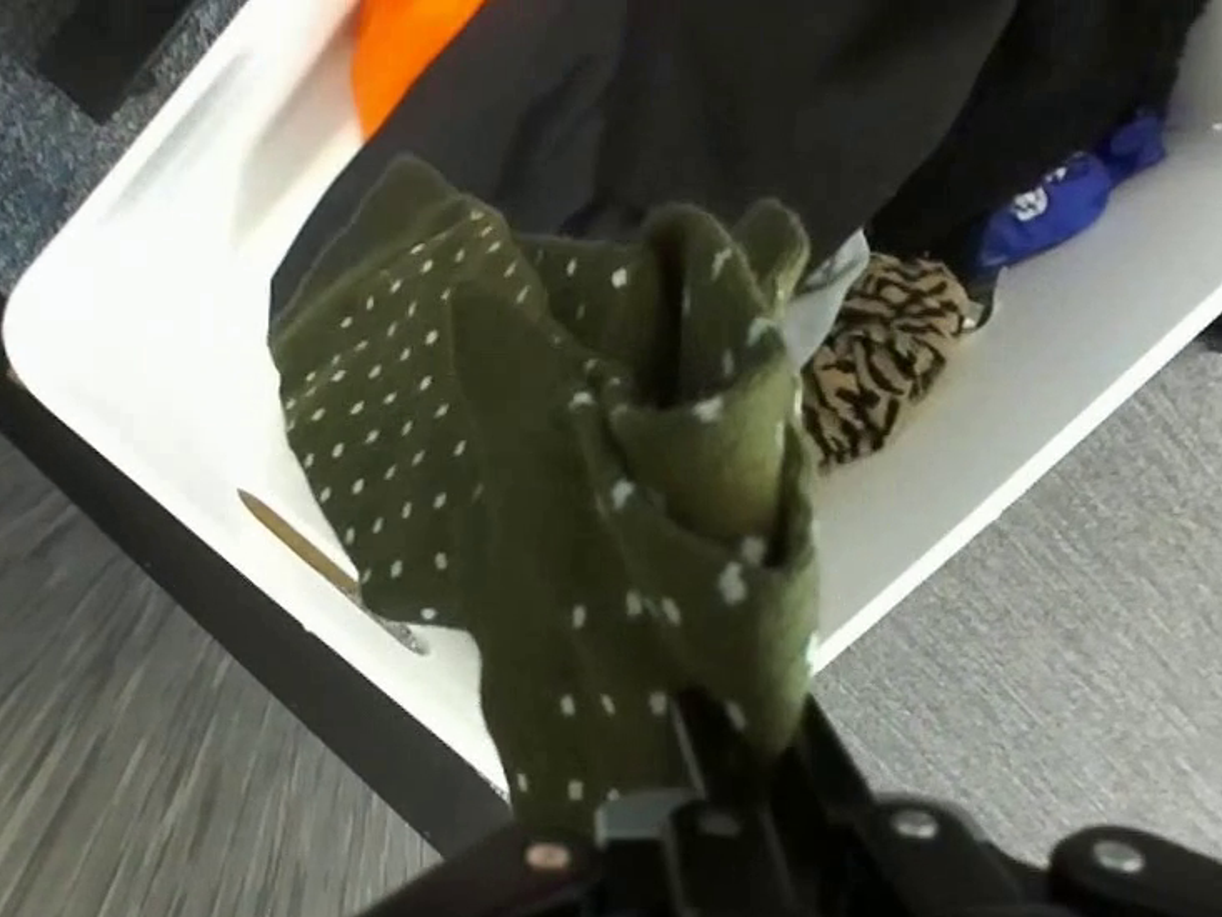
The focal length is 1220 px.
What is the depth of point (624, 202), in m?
0.442
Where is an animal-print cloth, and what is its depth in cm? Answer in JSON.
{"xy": [879, 360], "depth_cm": 51.2}
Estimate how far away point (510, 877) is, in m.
0.116
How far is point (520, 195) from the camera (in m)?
0.458
